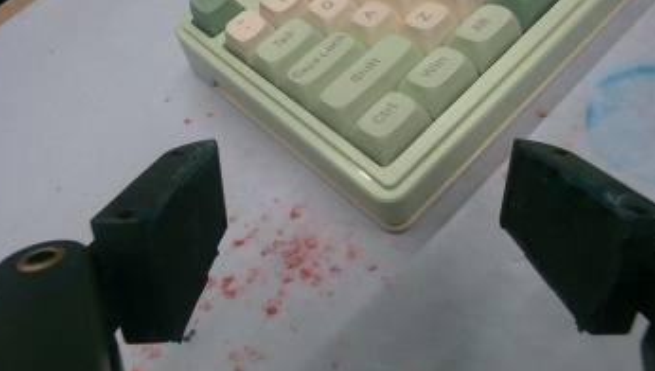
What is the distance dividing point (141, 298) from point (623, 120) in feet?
0.755

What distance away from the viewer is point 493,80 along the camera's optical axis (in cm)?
19.4

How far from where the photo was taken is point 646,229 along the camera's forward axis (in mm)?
72

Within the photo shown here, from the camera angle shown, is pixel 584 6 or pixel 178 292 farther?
pixel 584 6

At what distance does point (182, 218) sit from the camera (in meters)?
0.088

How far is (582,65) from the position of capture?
21.9cm

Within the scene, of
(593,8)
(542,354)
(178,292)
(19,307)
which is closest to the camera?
(19,307)

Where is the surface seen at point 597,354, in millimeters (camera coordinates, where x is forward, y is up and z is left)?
(153, -66, -105)

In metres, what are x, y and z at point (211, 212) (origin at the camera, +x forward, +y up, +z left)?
(0.103, -0.007, 0.029)

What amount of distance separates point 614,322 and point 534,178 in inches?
1.40

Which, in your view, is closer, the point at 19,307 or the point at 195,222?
the point at 19,307

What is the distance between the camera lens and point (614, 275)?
75 millimetres

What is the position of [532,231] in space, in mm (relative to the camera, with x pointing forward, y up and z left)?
(100, -12, -51)

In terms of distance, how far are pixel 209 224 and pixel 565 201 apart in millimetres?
83

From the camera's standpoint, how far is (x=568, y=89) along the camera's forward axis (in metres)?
0.218

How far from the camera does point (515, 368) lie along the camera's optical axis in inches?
5.74

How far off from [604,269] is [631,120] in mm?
167

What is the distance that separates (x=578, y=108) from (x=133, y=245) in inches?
8.75

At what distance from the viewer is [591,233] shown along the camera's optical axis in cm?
8.0

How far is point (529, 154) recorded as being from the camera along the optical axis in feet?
0.331

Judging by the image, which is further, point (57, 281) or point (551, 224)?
point (551, 224)

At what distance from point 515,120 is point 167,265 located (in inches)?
7.45

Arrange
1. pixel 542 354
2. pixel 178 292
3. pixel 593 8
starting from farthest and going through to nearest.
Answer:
pixel 593 8
pixel 542 354
pixel 178 292
